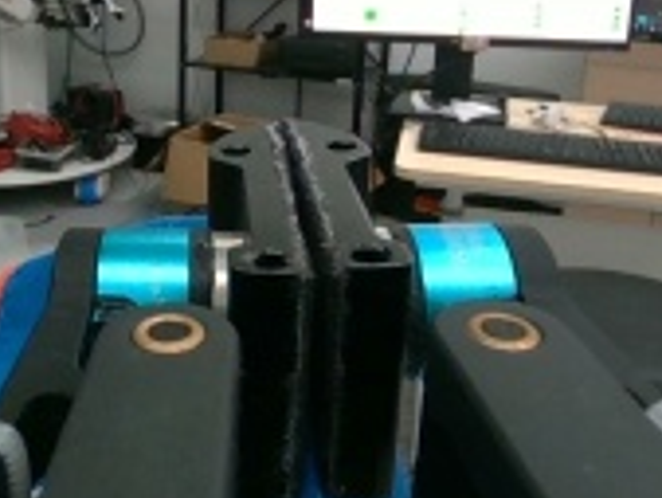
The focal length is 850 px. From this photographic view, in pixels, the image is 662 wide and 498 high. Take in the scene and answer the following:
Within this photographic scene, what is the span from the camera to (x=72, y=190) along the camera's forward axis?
10.187ft

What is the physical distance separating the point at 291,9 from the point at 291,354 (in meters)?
3.441

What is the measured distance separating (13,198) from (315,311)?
125.43 inches

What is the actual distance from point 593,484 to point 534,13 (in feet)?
5.549

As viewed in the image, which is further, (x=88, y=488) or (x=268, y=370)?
(x=268, y=370)

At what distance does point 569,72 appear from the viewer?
2.862m

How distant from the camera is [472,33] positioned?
5.525ft

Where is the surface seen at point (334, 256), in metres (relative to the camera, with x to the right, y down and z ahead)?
(0.000, 0.001, 0.087)

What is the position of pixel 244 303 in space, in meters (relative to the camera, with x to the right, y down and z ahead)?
(-0.009, 0.005, 0.084)

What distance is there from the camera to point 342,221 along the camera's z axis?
9.3 cm

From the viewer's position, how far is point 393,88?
118.96 inches

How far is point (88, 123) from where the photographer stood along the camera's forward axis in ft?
10.819

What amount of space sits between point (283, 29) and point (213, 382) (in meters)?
3.395

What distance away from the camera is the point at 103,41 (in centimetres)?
355.1

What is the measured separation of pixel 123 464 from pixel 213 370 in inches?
0.48

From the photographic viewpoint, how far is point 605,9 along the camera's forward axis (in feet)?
5.317

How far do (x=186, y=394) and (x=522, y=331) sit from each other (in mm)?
29

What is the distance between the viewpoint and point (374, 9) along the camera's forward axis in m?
1.710

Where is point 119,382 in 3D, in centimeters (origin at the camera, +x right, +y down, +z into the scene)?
(-1.6, 1.0, 6.4)
